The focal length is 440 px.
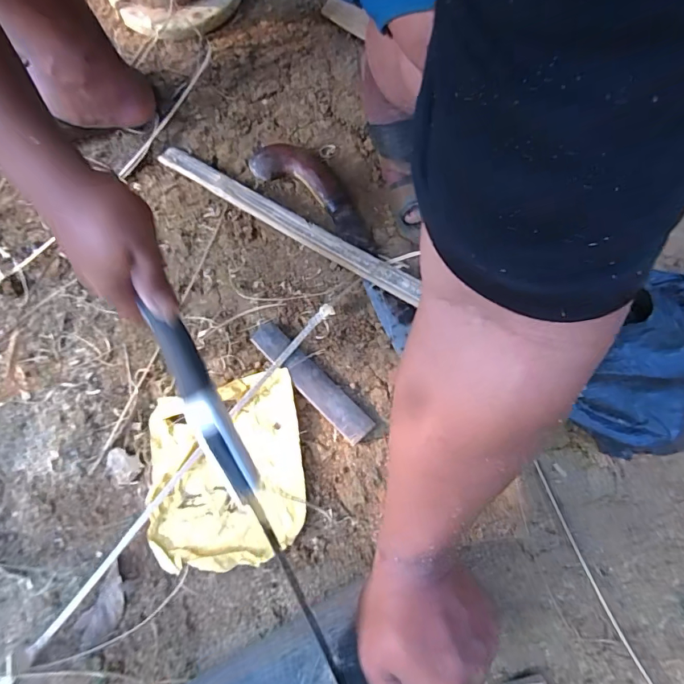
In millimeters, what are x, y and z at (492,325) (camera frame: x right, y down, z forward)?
(66, -7, 193)

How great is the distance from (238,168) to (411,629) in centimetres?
54.2

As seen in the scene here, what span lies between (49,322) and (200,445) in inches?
9.41

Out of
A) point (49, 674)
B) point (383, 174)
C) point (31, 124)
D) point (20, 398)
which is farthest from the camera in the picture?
point (383, 174)

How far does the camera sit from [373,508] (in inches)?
17.44

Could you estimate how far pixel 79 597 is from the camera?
1.378ft

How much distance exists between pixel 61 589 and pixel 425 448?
408mm

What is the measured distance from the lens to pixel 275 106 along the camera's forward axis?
613 mm

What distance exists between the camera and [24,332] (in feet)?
1.651

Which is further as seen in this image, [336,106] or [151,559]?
[336,106]

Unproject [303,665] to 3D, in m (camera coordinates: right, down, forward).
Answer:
(-0.028, 0.239, 0.325)

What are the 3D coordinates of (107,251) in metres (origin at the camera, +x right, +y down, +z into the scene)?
(-0.173, -0.067, 0.325)

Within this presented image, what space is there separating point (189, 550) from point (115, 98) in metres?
0.520

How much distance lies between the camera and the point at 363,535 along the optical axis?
0.439m

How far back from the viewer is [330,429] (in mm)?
465

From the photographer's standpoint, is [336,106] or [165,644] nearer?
[165,644]

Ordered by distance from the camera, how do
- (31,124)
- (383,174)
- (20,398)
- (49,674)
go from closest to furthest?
(31,124) → (49,674) → (20,398) → (383,174)

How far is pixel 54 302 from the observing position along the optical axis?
0.519 m

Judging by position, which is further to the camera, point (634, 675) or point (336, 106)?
point (336, 106)

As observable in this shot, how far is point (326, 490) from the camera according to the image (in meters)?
0.448

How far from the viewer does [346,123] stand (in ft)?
1.992

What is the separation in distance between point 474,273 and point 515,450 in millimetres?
102

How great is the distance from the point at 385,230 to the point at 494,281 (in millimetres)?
398
